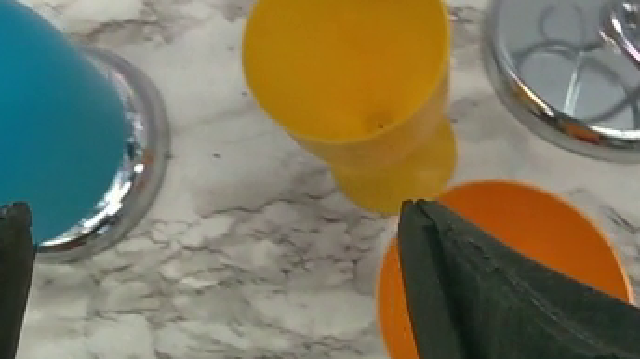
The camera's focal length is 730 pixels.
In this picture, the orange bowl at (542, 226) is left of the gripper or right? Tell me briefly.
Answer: Right for the orange bowl at (542, 226).
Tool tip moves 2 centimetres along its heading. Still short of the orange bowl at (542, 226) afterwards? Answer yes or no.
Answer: yes
